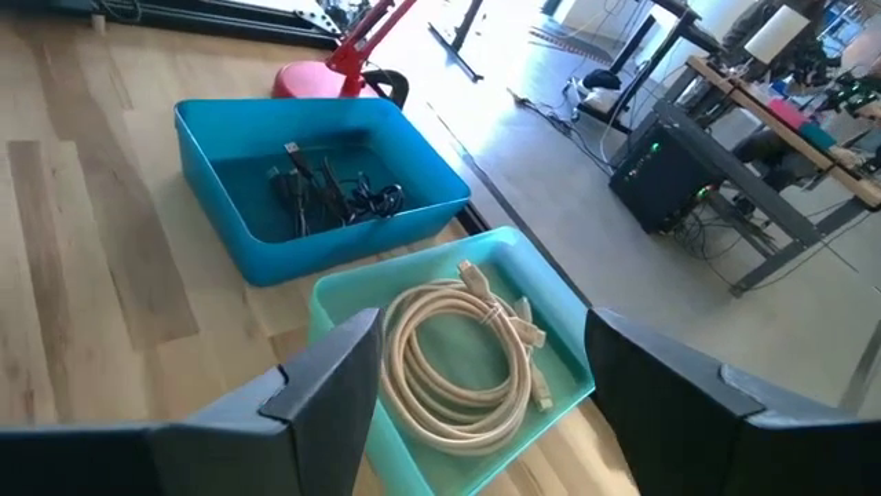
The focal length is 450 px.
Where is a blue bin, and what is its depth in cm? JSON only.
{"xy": [227, 207], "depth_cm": 36.1}
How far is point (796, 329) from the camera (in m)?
2.65
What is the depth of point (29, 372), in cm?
28.1
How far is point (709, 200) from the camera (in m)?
2.70
